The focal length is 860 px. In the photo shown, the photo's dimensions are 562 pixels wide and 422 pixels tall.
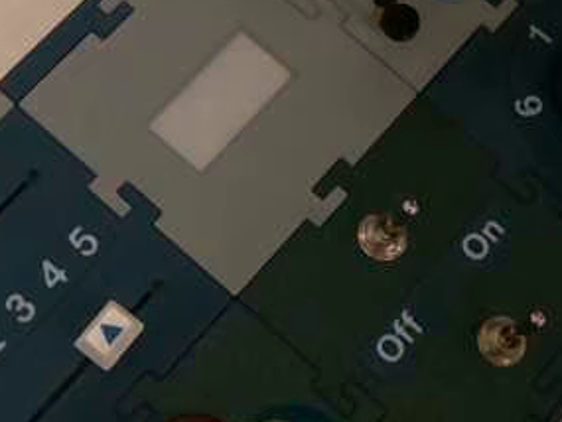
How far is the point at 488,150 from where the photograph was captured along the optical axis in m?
0.315

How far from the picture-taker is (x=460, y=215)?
1.008 ft

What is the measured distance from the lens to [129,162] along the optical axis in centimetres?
29.4

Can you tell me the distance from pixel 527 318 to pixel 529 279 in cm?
1.4

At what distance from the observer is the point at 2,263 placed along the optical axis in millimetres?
277

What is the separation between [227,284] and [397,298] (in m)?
0.058

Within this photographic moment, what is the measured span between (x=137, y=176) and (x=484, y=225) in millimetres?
122

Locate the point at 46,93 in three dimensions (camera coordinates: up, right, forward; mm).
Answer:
(40, -82, 296)

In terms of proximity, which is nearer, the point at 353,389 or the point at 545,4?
the point at 353,389

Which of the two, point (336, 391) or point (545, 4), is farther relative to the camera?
point (545, 4)

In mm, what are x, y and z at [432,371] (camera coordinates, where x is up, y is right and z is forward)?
(-55, 51, 290)

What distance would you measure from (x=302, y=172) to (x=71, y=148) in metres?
0.080

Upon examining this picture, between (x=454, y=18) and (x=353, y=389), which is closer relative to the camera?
(x=353, y=389)

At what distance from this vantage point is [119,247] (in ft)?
0.935

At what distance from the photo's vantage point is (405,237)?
30.1 centimetres

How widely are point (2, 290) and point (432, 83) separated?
0.168m

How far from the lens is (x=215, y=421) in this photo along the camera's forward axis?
27.3 centimetres

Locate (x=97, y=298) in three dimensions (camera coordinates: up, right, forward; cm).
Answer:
(-2.9, -6.1, 27.9)

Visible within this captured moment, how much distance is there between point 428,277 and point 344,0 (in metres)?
0.105

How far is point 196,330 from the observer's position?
0.281 meters

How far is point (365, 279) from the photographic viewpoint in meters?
0.295
